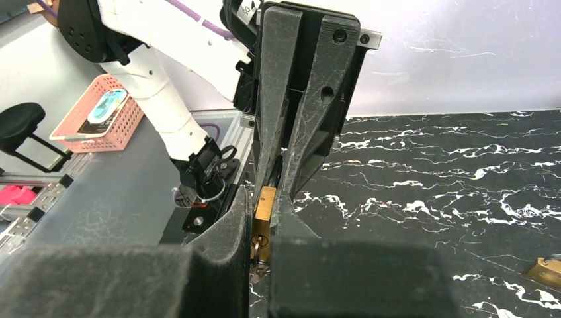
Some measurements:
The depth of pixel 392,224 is 495 millimeters.
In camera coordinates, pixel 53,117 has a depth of 2040 millimeters.
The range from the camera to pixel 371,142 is 639 millimeters.
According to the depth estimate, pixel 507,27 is 541 millimeters from the camera.
